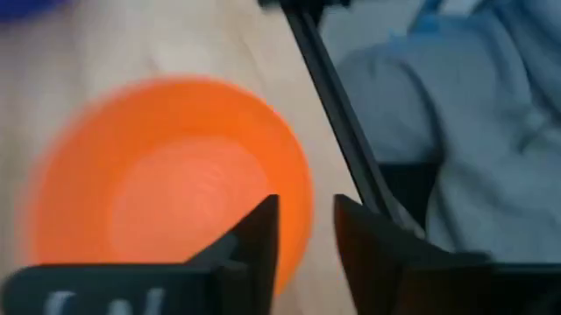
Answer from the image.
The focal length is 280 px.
Q: How much more forward travel do the fingers need to be level with the orange bowl seen at column 166, row 175? Give it in cm. Answer in a sentence.
A: Ignoring sideways offset, the orange bowl seen at column 166, row 175 is ahead of the fingertips along the gripper's axis by 4.1 cm.
Q: How far is the orange bowl seen at column 166, row 175 laterally from where the fingertips are? Give it in cm. Answer in a sentence.
A: For the fingers to line up with the orange bowl seen at column 166, row 175, the hand should shift 7.2 cm to the left.
